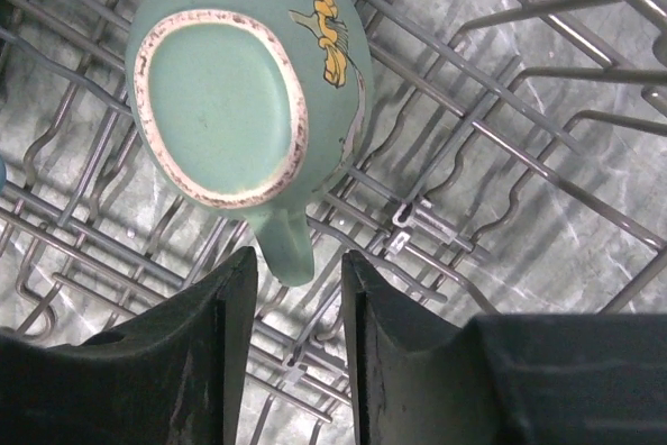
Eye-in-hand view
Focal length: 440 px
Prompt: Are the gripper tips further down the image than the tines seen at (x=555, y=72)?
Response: Yes.

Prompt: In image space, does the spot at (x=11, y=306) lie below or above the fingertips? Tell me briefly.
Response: The spot at (x=11, y=306) appears below the fingertips in the photo.

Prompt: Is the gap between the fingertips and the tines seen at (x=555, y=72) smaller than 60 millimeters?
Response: no

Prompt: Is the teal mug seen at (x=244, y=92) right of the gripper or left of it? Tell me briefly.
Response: With the gripper as reference, the teal mug seen at (x=244, y=92) sits to the left.

